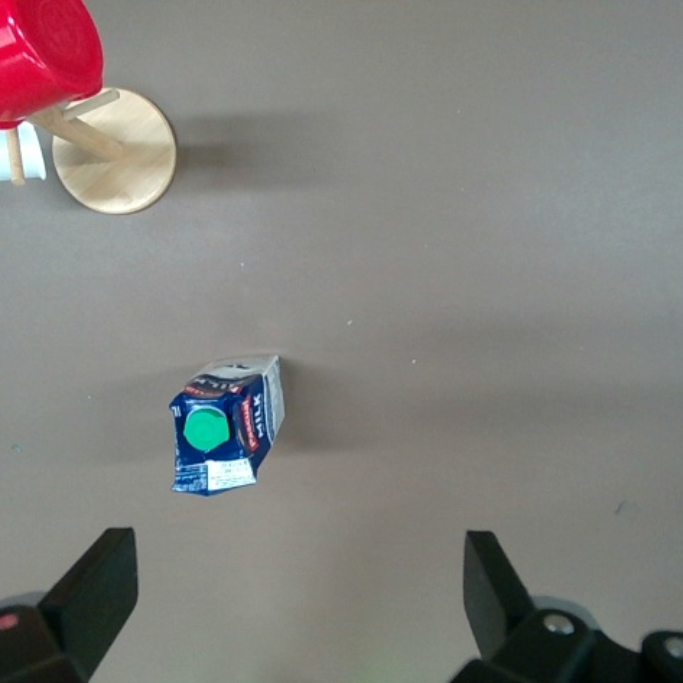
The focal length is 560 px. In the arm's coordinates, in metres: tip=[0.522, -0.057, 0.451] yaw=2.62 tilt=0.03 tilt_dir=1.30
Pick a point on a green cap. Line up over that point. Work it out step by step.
Green cap: pixel (207, 432)
Where the gripper would land: (323, 360)
Error right in the image ≈ -0.087 m
Error up in the image ≈ -0.028 m
Image right, in the arm's axes = (cos(yaw), sin(yaw)) = (cos(2.62), sin(2.62)) = (-0.867, 0.498)
Image up, in the arm's axes = (-sin(yaw), cos(yaw)) = (-0.498, -0.867)
Move = error right * image right + error up * image up = -0.087 * (-0.867, 0.498) + (-0.028) * (-0.498, -0.867) = (0.089, -0.019) m
New position = tip + move = (0.522, -0.057) + (0.089, -0.019) = (0.611, -0.076) m
Distance to move = sqrt(0.089^2 + (-0.019)^2) = 0.091 m
Lined up already (within 0.02 m)? 0.091 >= 0.02, so no
